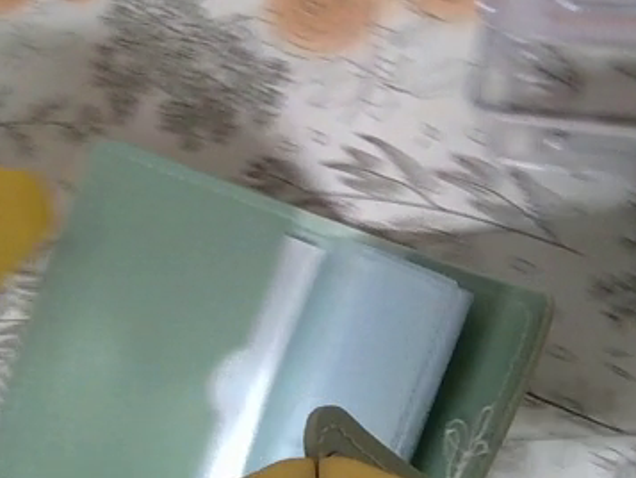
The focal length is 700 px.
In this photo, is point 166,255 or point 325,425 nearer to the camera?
point 325,425

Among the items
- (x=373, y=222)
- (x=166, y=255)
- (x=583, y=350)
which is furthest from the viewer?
(x=166, y=255)

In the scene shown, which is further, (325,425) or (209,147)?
(209,147)

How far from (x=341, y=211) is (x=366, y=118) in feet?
0.093

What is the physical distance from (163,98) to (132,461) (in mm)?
118

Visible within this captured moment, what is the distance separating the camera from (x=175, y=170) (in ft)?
0.747

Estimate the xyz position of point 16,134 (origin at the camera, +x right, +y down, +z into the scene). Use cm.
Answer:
(-11.5, -4.0, 26.2)

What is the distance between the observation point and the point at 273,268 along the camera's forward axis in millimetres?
210

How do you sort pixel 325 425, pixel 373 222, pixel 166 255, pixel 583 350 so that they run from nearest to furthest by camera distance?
pixel 325 425 < pixel 583 350 < pixel 373 222 < pixel 166 255

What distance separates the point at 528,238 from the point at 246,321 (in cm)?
8.5

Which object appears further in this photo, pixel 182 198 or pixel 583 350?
pixel 182 198

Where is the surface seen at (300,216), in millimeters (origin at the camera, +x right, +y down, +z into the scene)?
(-5, -7, 206)

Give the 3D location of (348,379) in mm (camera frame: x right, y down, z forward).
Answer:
(8, 38, 191)

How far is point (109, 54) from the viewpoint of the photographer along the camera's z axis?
0.249 meters

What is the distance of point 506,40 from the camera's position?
0.190 meters

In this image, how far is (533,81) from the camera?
0.609 ft

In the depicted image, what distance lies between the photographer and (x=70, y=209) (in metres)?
0.245

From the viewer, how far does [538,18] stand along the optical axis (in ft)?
0.517

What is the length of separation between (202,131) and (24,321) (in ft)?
0.314

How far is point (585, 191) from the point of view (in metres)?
0.177

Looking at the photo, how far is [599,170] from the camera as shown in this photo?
176 mm

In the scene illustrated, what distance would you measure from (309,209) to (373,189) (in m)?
0.021

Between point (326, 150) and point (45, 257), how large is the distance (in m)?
0.113
